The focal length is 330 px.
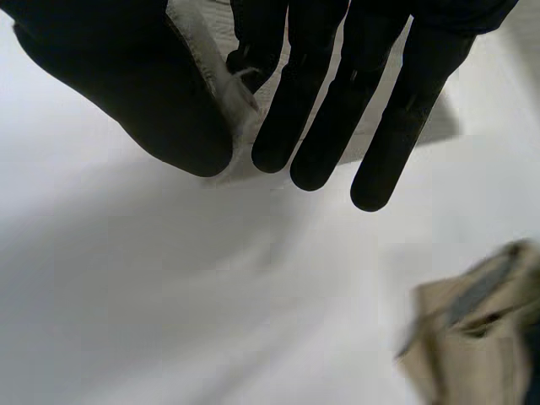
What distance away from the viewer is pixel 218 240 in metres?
0.22

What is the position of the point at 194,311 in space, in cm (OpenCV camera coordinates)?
(-4.4, 6.8, 20.0)

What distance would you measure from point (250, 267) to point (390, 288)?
0.395ft

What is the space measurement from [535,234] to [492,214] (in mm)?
92

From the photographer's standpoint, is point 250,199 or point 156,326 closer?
point 156,326

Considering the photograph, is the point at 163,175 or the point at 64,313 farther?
the point at 163,175

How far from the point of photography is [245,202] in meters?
0.23

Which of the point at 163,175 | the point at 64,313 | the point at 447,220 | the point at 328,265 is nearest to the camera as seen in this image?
the point at 64,313

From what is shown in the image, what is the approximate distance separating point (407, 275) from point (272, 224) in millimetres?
130

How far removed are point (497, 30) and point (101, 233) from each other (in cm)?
69.6

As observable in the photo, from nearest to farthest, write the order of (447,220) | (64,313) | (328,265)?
(64,313)
(328,265)
(447,220)

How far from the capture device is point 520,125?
492mm

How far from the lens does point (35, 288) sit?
0.565 feet

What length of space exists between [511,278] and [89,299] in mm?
326

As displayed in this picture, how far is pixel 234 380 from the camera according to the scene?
201 millimetres

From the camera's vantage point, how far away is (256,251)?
0.734ft

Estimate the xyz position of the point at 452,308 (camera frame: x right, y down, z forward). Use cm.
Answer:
(15.2, 8.9, 26.9)

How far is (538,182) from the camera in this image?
1.520 feet

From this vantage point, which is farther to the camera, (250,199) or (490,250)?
(490,250)

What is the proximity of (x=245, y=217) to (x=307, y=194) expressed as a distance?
0.176ft

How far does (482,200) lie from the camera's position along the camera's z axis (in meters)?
0.37

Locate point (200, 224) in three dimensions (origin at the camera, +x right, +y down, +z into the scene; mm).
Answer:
(-43, 16, 213)

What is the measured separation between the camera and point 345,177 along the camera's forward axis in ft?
0.89
